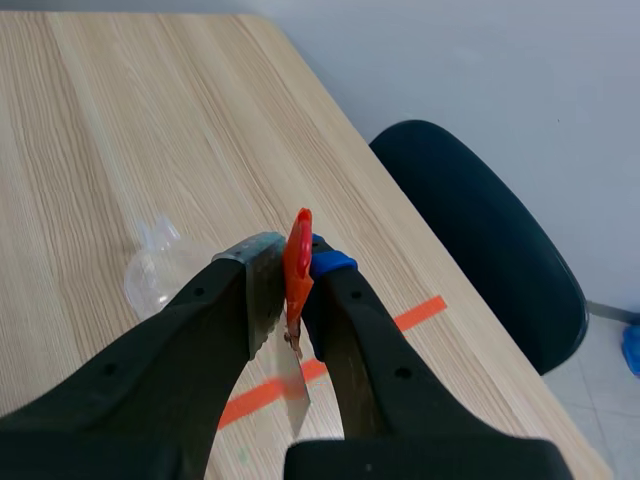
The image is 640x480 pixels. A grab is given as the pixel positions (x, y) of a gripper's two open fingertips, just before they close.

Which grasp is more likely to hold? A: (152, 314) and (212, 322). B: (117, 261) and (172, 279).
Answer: B

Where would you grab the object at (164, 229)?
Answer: [[125, 267], [164, 277]]

